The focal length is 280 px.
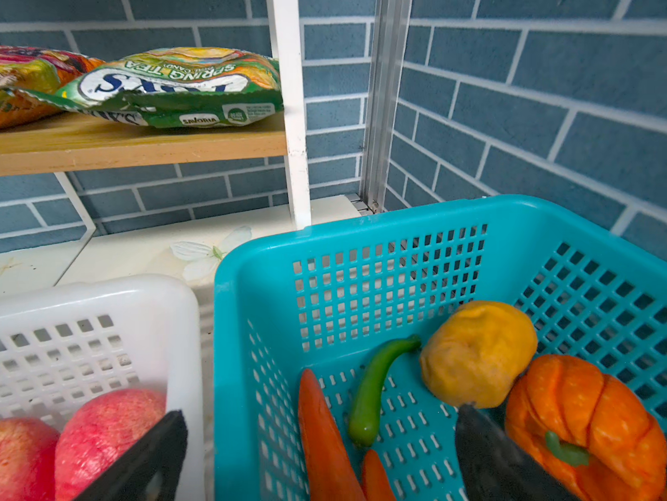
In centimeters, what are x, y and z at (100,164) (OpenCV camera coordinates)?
(-13.7, -4.7, 15.7)

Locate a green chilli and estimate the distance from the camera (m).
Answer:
[372, 391], 0.201 m

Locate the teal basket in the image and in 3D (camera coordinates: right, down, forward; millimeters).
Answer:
(341,251), at (5, 2, 207)

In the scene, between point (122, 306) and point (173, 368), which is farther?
point (122, 306)

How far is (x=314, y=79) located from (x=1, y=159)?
34.8cm

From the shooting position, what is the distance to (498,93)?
0.916ft

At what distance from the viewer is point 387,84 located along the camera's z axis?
1.377 ft

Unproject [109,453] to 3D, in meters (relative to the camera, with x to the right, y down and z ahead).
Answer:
(-0.108, 0.091, 0.125)

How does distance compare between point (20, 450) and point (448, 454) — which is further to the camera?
point (448, 454)

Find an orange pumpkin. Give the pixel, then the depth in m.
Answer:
(585, 416), 0.154 m

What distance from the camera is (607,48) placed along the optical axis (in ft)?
0.663

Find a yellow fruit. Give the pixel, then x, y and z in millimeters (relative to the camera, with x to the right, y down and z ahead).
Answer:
[478, 351], at (94, 62, 189)

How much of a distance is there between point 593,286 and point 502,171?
0.125 m

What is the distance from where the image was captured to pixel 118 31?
297 millimetres

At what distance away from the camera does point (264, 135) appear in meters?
0.174

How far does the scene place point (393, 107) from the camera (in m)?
0.435

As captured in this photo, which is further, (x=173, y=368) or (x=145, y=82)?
(x=145, y=82)

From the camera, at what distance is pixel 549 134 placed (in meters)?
0.243

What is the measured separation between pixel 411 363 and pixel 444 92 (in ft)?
0.935

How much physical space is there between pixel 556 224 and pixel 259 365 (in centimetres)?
24.1

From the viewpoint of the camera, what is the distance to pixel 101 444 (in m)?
0.127
